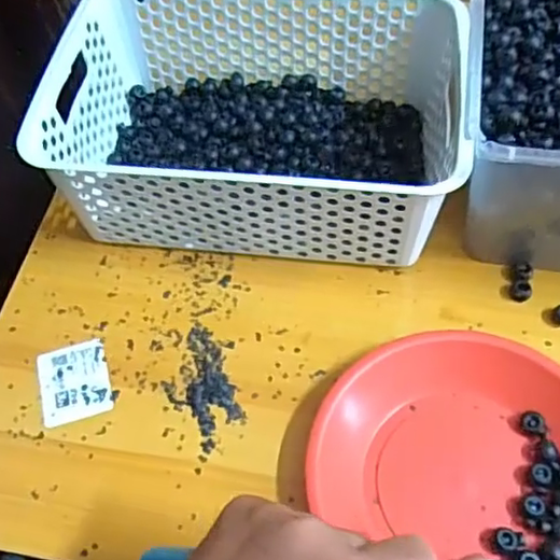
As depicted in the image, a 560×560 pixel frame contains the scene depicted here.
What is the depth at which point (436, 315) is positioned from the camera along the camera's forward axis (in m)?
0.498

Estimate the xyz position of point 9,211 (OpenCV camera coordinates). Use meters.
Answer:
(-0.262, -0.066, 0.634)

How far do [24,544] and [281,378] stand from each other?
0.198m

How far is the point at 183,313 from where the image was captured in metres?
0.506

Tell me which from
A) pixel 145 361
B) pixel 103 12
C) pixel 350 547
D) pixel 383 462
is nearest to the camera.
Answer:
pixel 350 547

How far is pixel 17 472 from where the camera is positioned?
441mm

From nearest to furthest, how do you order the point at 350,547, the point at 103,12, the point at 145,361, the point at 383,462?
the point at 350,547 < the point at 383,462 < the point at 145,361 < the point at 103,12

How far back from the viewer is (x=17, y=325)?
507mm

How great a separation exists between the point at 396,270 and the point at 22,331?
29.2cm

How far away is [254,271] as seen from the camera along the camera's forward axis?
1.719 feet

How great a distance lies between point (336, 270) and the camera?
0.518 meters

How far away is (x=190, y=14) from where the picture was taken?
56.3cm

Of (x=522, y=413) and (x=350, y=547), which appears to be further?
(x=522, y=413)

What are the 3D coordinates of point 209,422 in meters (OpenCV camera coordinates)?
(-0.049, 0.099, 0.458)

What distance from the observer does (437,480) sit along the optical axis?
432mm

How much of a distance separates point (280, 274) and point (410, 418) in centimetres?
14.9

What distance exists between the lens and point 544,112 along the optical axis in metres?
0.454

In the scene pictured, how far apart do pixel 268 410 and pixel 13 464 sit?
17.7 centimetres

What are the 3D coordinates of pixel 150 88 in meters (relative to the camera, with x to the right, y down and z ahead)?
(-0.122, -0.180, 0.622)

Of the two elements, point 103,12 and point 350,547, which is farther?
point 103,12

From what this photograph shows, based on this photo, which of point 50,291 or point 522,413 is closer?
point 522,413

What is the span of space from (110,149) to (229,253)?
0.156m

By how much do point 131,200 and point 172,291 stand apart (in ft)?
0.262
